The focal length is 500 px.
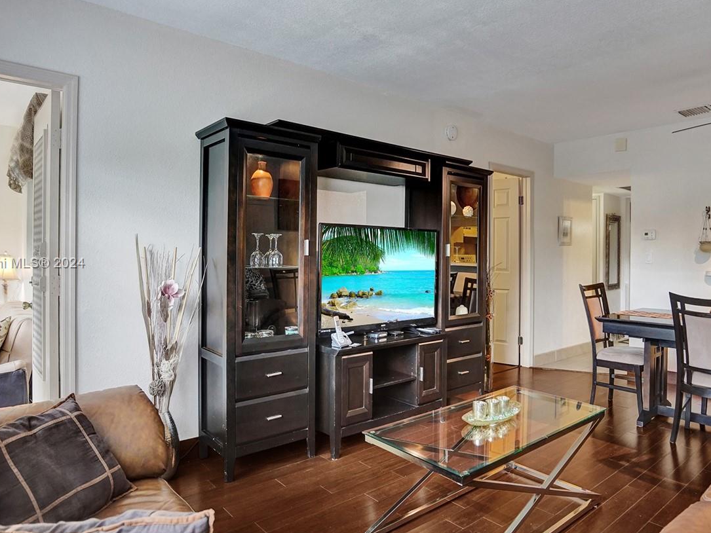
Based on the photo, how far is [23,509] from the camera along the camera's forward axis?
1.41m

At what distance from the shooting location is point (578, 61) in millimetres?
3541

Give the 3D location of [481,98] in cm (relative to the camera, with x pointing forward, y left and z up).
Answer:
(444, -115, 152)

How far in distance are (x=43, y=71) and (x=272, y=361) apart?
6.58ft

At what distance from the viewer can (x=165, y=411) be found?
10.0 ft

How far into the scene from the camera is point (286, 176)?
322 centimetres

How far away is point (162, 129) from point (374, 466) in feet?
8.01

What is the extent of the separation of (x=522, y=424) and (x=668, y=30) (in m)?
2.62

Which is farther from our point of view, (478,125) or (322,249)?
(478,125)

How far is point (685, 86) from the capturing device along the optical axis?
13.1 feet

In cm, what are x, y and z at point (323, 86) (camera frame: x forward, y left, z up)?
(394, 24, 141)

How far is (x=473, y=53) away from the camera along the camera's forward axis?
345 cm

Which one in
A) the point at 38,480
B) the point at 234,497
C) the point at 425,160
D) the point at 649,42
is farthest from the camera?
the point at 425,160

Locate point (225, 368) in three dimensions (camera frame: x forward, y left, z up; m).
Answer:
(2.96, 0.74, -0.59)

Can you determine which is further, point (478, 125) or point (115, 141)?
point (478, 125)

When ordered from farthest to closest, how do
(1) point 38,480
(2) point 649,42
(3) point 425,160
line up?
(3) point 425,160, (2) point 649,42, (1) point 38,480

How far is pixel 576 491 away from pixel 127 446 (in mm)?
1945

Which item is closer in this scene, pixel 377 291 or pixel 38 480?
pixel 38 480

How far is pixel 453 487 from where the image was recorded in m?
2.73

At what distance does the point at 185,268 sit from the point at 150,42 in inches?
54.6

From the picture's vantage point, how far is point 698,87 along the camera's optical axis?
4003 millimetres

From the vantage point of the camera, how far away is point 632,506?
7.95 feet

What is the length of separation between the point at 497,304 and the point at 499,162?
5.63 ft
